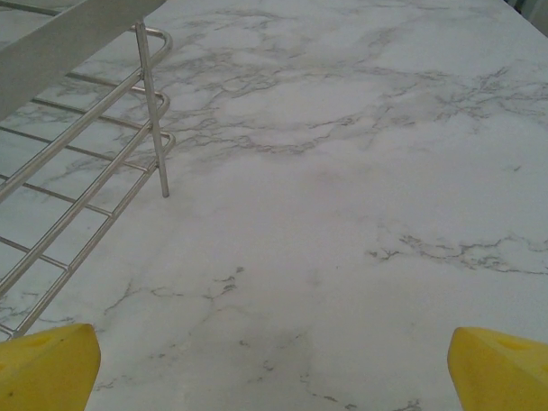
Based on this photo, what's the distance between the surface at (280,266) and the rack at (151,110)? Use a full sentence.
The actual distance between the surface at (280,266) and the rack at (151,110) is close to 9.4 cm.
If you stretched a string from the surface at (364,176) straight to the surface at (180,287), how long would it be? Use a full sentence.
A straight line from the surface at (364,176) to the surface at (180,287) would be 12.0 cm long.
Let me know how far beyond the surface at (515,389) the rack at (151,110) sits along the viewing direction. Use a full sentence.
The distance from the camera to the rack at (151,110) exceeds that to the surface at (515,389) by 9.0 cm.
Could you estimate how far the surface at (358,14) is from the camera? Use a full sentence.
Judging by eye, the surface at (358,14) is 34.5 cm from the camera.
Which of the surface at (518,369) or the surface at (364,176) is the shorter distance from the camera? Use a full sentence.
Depth-wise, of the surface at (518,369) and the surface at (364,176), the nearer is the surface at (518,369).
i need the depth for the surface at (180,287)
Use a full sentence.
The surface at (180,287) lies at roughly 16.7 cm from the camera.
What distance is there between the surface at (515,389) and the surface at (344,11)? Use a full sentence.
The real-world distance between the surface at (515,389) and the surface at (344,11) is approximately 36.5 cm.
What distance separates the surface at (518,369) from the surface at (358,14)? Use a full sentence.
The real-world distance between the surface at (518,369) and the surface at (358,14) is approximately 35.4 cm.
